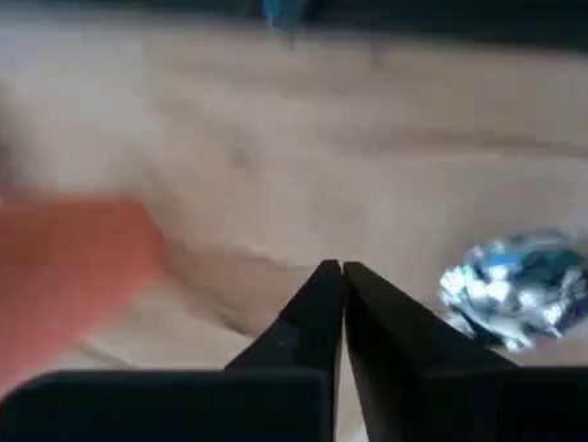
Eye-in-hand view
<question>How much lateral travel brings the tool tip in line with the orange cup seen at <14, 274>?</question>
<answer>My estimate is 10.5 cm to the left.</answer>
<question>Along the viewing direction, how far away is the orange cup seen at <14, 274>?</question>
<answer>Approximately 13.7 cm.</answer>
